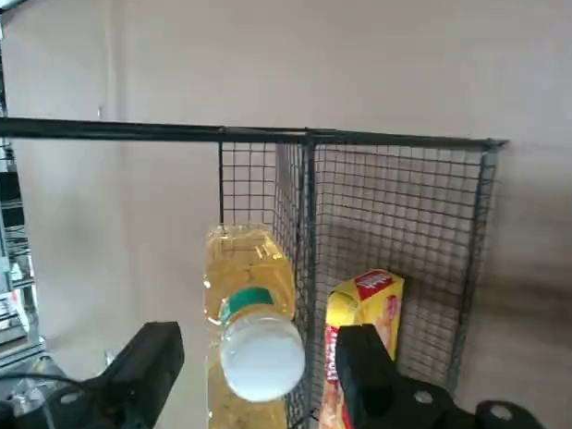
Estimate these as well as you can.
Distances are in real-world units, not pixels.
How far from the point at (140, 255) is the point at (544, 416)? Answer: about 71.2 cm
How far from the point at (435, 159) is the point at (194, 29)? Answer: about 41.8 cm
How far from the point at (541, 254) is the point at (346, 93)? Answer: about 24.9 cm
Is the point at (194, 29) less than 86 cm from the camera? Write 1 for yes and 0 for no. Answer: 1
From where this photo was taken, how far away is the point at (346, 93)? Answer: about 40.3 cm
